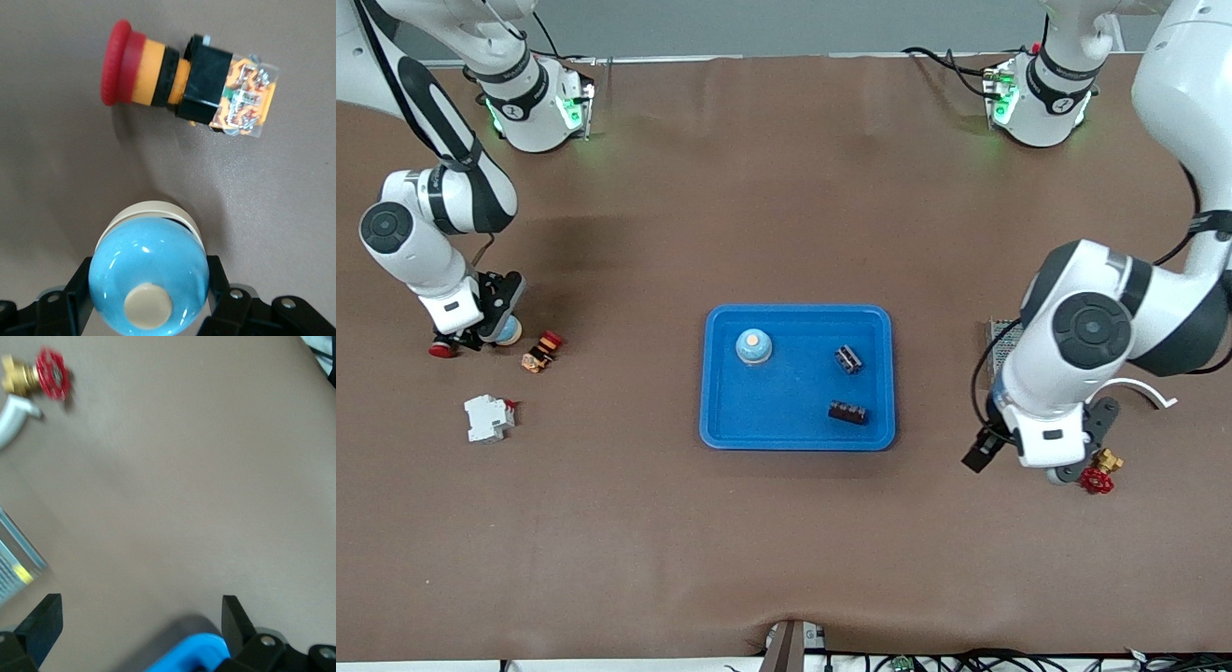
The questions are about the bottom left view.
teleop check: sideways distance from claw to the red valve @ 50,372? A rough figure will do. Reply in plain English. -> Probably 105 mm to the left.
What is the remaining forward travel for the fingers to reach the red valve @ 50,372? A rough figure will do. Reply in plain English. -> That'd be 139 mm.
